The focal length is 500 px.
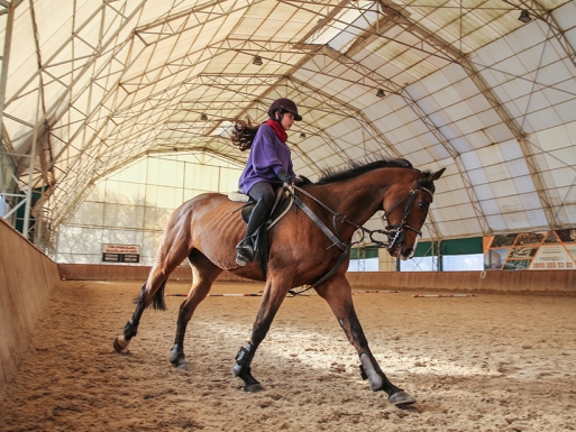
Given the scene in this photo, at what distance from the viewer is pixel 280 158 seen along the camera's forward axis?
183 inches

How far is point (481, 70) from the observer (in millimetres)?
22410

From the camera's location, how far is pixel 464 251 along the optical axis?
29622mm

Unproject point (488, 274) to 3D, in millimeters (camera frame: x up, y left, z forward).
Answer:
(-2641, -9083, 22033)

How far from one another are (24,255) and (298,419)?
5.01m

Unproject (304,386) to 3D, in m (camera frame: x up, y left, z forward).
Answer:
(-1.36, -0.14, 3.99)

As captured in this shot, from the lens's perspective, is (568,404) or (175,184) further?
(175,184)

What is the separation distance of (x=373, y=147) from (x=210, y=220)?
27.8 meters

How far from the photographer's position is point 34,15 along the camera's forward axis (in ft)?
34.7

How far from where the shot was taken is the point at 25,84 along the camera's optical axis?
41.4ft

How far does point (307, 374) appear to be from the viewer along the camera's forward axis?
14.7 ft

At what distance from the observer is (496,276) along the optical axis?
852 inches

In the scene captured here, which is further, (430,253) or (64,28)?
(430,253)

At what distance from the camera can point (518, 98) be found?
22.6m

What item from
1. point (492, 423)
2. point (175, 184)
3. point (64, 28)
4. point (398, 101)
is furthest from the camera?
point (175, 184)

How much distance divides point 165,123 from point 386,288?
2001cm

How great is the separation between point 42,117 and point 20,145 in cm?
196

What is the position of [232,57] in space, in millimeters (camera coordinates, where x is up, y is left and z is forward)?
(8390, 2890, 26826)

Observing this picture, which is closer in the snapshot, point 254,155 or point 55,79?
point 254,155

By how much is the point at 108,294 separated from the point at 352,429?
45.9 ft

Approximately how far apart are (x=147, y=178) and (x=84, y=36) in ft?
91.4

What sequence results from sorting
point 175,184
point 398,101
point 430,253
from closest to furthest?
point 398,101, point 430,253, point 175,184

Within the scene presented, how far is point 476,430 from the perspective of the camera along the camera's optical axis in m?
2.84
